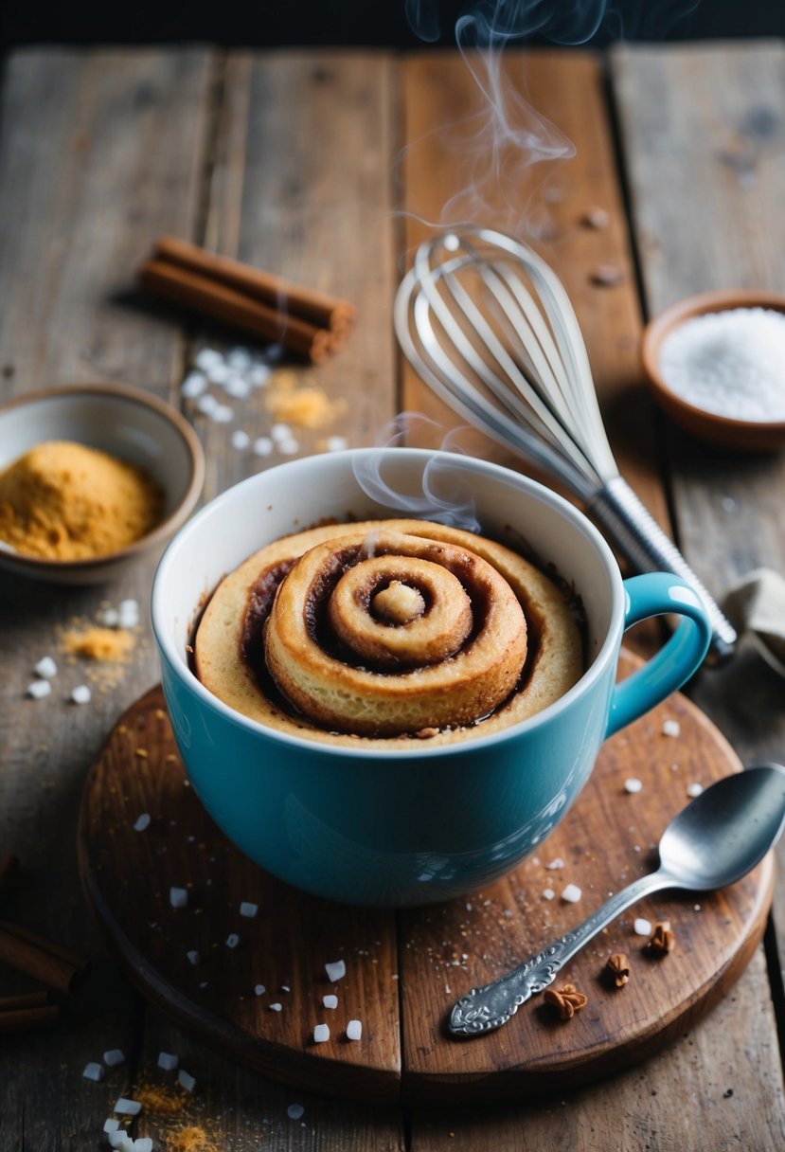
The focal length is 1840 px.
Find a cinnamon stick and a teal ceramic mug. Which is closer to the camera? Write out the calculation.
Cinnamon stick: at (260, 284), depth ~ 71.4 cm
Teal ceramic mug: at (419, 784), depth ~ 43.4 cm
Depths: 43.4 < 71.4
Closer to the camera: teal ceramic mug
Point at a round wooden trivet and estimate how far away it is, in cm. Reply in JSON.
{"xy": [413, 945], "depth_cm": 48.5}
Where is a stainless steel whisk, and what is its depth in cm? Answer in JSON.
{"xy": [526, 380], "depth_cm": 69.1}
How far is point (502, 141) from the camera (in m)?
0.783
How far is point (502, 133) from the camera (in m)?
0.776
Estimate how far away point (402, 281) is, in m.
0.730
